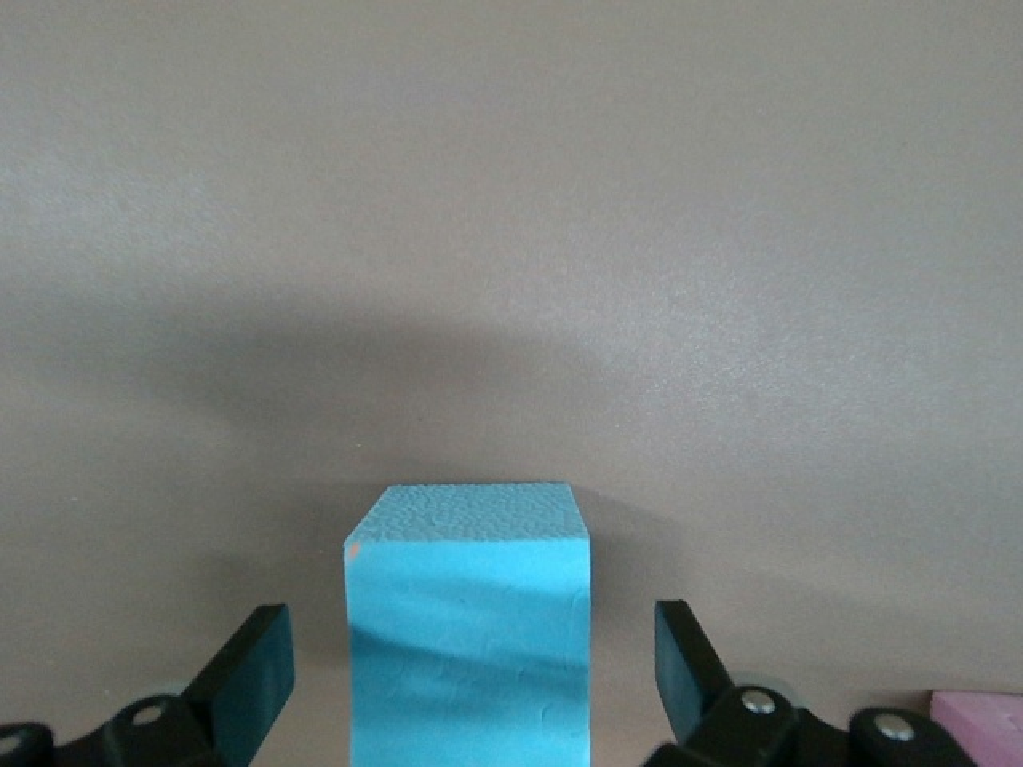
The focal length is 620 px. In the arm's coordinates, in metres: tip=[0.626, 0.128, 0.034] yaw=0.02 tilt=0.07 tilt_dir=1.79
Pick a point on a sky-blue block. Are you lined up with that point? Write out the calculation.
Sky-blue block: at (467, 576)
Going straight down, the gripper lands at: (474, 611)
Offset right in the image ~ 0.000 m
Offset up in the image ~ 0.017 m
Image right, in the arm's axes = (cos(yaw), sin(yaw)) = (cos(0.02), sin(0.02)) = (1.000, 0.020)
Image up, in the arm's axes = (-sin(yaw), cos(yaw)) = (-0.020, 1.000)
Move = offset right * image right + offset up * image up = 0.000 * (1.000, 0.020) + 0.017 * (-0.020, 1.000) = (0.000, 0.017) m
Target = tip + move = (0.626, 0.128) + (0.000, 0.017) = (0.626, 0.145) m
Length of the move = sqrt(0.000**2 + 0.017**2) = 0.017 m
Lined up (within 0.02 m)? 0.017 < 0.02, so yes
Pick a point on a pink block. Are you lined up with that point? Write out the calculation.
Pink block: at (982, 719)
Going straight down, the gripper lands at: (474, 611)
Offset right in the image ~ 0.156 m
Offset up in the image ~ -0.048 m
Image right, in the arm's axes = (cos(yaw), sin(yaw)) = (cos(0.02), sin(0.02)) = (1.000, 0.020)
Image up, in the arm's axes = (-sin(yaw), cos(yaw)) = (-0.020, 1.000)
Move = offset right * image right + offset up * image up = 0.156 * (1.000, 0.020) + (-0.048) * (-0.020, 1.000) = (0.157, -0.045) m
Target = tip + move = (0.626, 0.128) + (0.157, -0.045) = (0.783, 0.083) m
Length of the move = sqrt(0.157**2 + (-0.045)**2) = 0.163 m
Lined up (within 0.02 m)? 0.163 >= 0.02, so no
